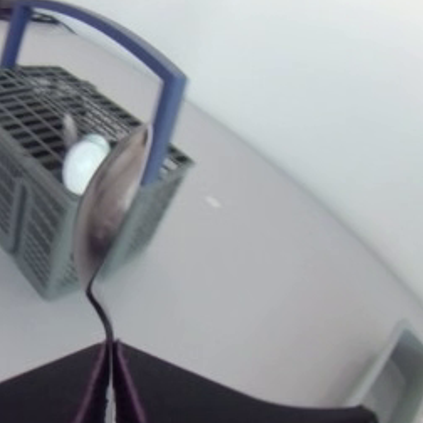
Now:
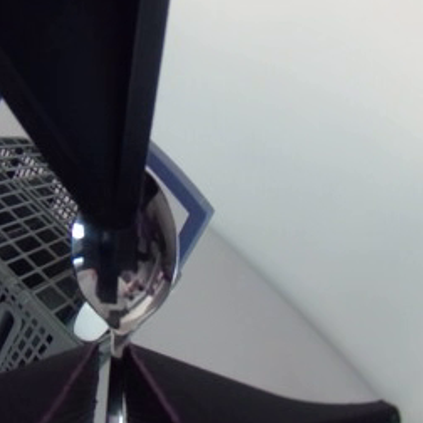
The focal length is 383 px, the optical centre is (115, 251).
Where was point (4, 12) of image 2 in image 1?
moved
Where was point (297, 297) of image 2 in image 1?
[353, 220]
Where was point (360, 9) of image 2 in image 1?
out of view
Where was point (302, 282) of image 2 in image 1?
[356, 204]
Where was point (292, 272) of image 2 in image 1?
[345, 194]
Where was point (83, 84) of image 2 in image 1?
moved
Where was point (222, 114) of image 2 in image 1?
[260, 44]
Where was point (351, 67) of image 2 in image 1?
out of view
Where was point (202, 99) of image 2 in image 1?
[239, 32]
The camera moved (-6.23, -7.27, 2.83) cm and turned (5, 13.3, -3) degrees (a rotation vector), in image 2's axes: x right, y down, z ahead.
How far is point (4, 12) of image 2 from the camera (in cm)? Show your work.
In image 1: it moved, so can't triangulate
Depth by eye ≈ 6.3 cm
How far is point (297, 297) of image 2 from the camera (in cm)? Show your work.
In image 1: (353, 220)
Lens distortion: too large to triangulate
Depth by eye ≈ 69.8 cm
